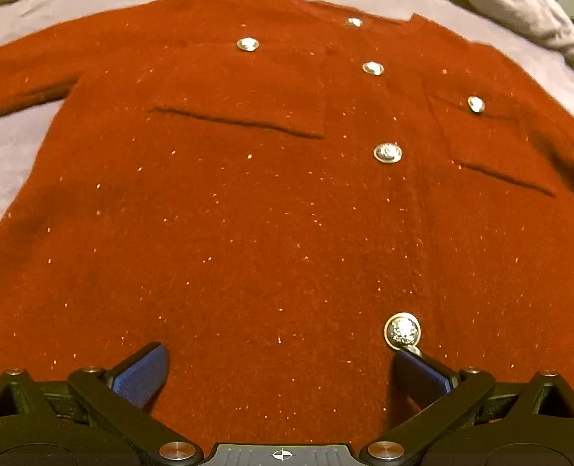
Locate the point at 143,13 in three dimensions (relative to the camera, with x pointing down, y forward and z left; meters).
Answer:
(-0.244, 0.311, 0.154)

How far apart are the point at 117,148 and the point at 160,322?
104mm

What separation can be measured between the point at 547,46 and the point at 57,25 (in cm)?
88.7

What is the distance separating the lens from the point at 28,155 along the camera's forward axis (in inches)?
8.06

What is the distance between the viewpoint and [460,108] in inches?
11.00

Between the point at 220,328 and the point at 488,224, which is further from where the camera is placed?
the point at 488,224

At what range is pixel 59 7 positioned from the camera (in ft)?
1.20

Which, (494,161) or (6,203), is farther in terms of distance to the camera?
(494,161)

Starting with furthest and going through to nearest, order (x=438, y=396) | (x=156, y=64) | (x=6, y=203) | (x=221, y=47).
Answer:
(x=221, y=47), (x=156, y=64), (x=6, y=203), (x=438, y=396)

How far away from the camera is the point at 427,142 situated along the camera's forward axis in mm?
232

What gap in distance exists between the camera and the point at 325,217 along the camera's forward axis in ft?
0.59

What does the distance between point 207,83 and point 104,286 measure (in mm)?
156

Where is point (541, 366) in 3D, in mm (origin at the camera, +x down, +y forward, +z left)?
(72, 152, -145)

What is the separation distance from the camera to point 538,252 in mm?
195

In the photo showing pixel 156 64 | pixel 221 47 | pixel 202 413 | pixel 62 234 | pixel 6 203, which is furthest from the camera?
pixel 221 47

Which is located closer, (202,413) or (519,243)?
(202,413)

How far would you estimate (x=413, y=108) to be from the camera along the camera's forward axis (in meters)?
0.26

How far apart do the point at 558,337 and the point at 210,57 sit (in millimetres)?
315

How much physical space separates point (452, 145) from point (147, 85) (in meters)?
0.22

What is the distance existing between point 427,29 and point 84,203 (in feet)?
1.40

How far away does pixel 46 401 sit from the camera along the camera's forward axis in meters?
0.07

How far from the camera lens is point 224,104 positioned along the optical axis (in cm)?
21.7

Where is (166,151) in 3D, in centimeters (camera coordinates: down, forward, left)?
(-4.6, 18.7, 6.6)
